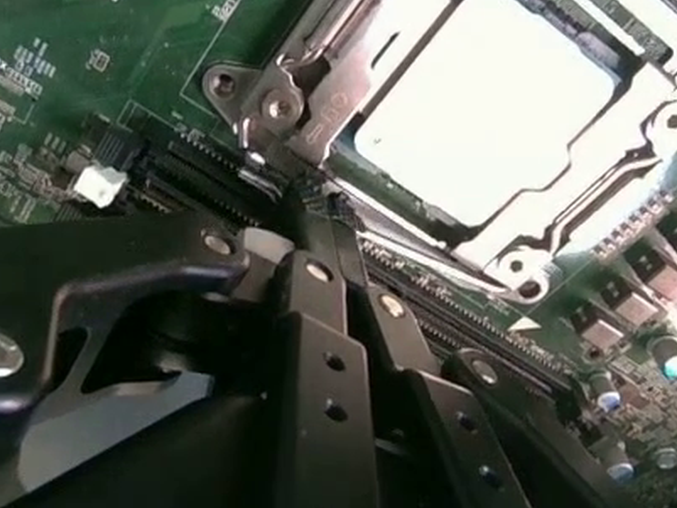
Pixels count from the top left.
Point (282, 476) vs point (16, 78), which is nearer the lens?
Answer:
point (282, 476)
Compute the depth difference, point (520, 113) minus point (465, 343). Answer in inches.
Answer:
roughly -1.7in
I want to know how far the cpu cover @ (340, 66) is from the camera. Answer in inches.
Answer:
roughly 5.4in
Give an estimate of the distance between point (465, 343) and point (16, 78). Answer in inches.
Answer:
roughly 5.2in
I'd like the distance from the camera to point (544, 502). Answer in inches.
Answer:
roughly 4.0in
